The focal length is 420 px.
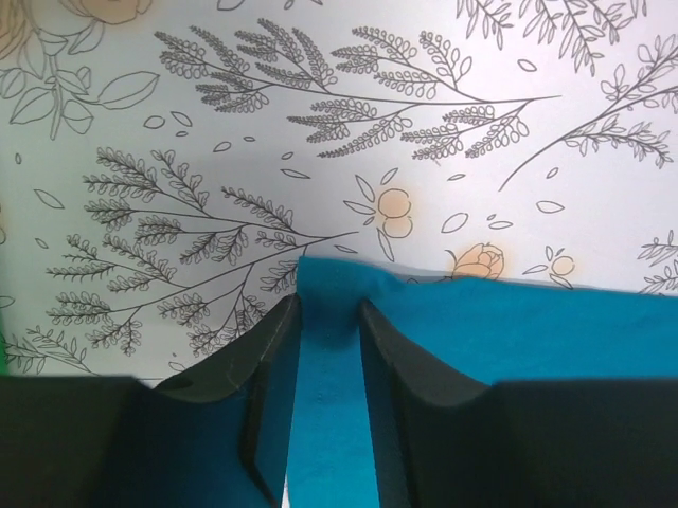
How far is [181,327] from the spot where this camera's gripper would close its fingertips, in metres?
0.057

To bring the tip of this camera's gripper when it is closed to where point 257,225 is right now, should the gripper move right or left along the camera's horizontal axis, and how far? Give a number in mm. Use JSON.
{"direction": "left", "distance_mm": 23}

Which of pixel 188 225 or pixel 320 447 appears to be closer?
pixel 188 225

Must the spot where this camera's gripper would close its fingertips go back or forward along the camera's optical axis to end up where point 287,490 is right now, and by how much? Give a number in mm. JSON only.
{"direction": "forward", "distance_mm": 41}

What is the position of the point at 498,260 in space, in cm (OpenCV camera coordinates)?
(5.8, 0.1, 14.3)

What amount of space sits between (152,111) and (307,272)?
0.231ft

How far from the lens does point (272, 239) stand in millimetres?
142

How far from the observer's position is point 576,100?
120 millimetres

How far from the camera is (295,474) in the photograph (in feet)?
0.614

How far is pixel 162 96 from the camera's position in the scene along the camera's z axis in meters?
0.123

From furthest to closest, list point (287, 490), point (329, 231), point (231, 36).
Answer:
point (287, 490), point (329, 231), point (231, 36)

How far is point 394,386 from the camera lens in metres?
0.076

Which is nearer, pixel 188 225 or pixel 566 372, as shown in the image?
pixel 188 225

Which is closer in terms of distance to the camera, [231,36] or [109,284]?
[231,36]

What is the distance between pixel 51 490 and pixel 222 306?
12.7 cm

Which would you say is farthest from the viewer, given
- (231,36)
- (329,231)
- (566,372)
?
(566,372)

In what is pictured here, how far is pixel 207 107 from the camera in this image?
0.124 m

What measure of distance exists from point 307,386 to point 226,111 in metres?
0.107

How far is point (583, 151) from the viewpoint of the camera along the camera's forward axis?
0.415ft

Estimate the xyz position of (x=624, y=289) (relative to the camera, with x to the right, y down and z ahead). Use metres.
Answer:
(0.105, 0.011, 0.146)

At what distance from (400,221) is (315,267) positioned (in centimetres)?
3.3

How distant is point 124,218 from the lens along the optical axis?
0.458 ft

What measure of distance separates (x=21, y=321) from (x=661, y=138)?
0.756 ft

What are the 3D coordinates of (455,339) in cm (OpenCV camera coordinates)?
(4.7, 3.1, 15.7)

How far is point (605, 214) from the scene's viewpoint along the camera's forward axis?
0.135 metres

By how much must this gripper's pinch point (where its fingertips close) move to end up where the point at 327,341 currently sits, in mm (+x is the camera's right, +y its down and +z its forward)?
(0, 14, 9)

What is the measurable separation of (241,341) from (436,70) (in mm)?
92
